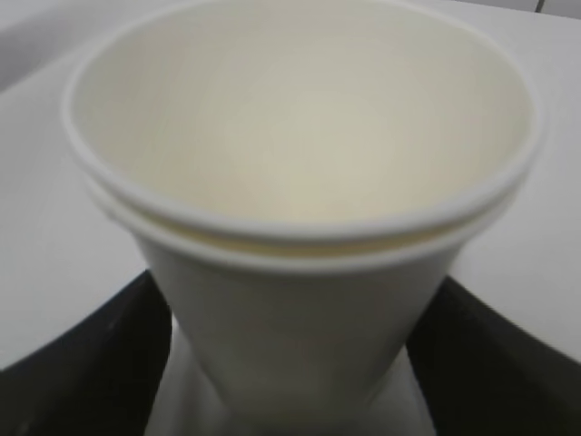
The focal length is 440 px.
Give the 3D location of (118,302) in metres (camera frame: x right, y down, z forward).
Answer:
(-0.037, 0.022, 0.095)

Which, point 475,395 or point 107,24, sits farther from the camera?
point 107,24

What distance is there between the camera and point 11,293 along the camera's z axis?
0.14 m

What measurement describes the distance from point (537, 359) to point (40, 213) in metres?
0.17

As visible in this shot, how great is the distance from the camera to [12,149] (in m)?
0.20

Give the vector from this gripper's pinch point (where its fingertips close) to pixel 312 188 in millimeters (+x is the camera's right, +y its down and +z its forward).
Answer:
(8, -30, 19)

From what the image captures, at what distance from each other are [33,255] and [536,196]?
18.9 centimetres

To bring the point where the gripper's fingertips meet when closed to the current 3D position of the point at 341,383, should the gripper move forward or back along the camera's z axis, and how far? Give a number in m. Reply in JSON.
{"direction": "back", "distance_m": 0.020}

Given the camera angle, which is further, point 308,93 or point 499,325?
point 308,93

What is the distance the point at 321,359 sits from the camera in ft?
0.28

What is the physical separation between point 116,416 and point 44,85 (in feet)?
0.71

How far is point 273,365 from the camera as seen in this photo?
3.52 inches

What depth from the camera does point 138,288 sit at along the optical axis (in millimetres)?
101

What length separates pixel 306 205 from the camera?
143mm

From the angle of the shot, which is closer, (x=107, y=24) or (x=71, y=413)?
(x=71, y=413)

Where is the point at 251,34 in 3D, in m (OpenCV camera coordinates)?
(-0.010, -0.041, 0.111)

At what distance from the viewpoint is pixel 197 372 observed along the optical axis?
0.410 ft

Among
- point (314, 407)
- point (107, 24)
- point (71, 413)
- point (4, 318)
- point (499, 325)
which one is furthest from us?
point (107, 24)

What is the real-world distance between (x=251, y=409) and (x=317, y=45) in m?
0.09

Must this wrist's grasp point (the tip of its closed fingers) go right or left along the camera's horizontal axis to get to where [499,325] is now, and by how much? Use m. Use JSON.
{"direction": "right", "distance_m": 0.042}

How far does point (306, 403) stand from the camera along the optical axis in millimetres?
106

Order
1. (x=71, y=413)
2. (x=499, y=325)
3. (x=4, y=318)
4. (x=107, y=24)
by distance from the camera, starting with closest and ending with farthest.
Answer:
1. (x=71, y=413)
2. (x=499, y=325)
3. (x=4, y=318)
4. (x=107, y=24)

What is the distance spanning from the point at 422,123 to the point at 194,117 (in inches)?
2.25

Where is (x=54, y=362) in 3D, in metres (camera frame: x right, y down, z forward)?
(-0.040, 0.027, 0.074)

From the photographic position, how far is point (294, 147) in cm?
13.1

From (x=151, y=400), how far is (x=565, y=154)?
19.2 centimetres

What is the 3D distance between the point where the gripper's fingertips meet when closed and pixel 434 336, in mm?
39
